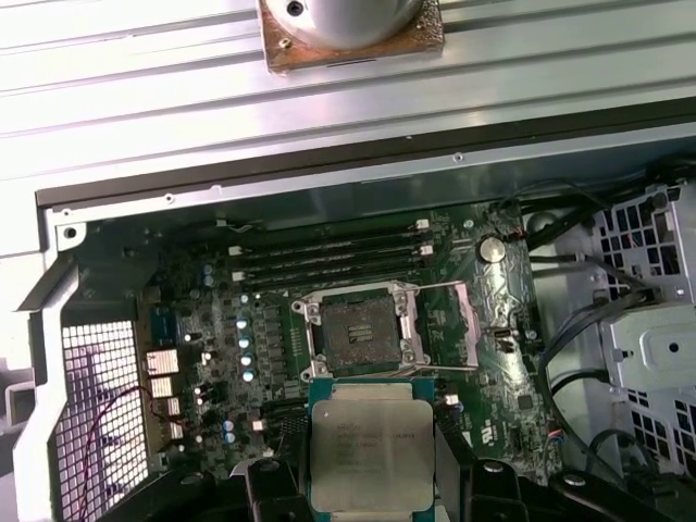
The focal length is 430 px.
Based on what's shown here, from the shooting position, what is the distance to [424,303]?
1.130 ft

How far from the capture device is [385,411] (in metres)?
0.155

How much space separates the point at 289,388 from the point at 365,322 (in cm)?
8.0

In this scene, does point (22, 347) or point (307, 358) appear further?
point (307, 358)

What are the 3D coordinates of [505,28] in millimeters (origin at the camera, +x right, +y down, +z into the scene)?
(141, -209, 377)

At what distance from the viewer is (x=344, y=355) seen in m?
0.340

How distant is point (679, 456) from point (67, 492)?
1.239 ft

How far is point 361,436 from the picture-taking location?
0.503 feet

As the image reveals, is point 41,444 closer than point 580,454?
Yes

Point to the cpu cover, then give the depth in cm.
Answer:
(469, 323), 33.8 cm

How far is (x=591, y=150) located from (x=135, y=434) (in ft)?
1.071

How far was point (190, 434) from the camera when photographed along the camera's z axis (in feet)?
1.098

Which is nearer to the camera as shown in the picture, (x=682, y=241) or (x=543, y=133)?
(x=543, y=133)

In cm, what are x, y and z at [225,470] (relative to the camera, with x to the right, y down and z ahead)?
(-9.5, 16.2, 33.8)

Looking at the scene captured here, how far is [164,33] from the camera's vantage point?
380 millimetres

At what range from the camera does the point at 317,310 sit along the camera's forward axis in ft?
1.123

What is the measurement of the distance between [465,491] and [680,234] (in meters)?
0.252

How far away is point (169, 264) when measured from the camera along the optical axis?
351mm
